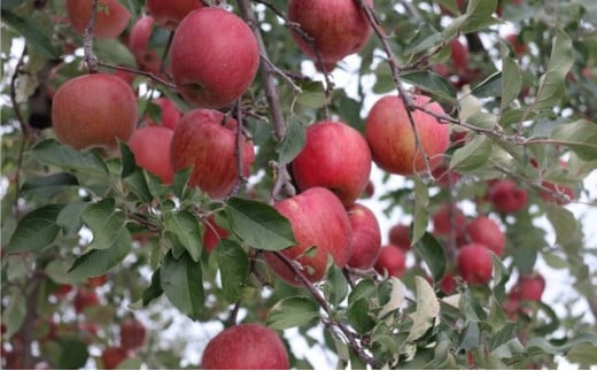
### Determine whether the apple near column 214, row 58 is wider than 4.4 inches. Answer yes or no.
no

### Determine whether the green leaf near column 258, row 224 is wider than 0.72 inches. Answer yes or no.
yes

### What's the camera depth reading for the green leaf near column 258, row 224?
~44.6 inches

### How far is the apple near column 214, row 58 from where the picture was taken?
~46.9 inches

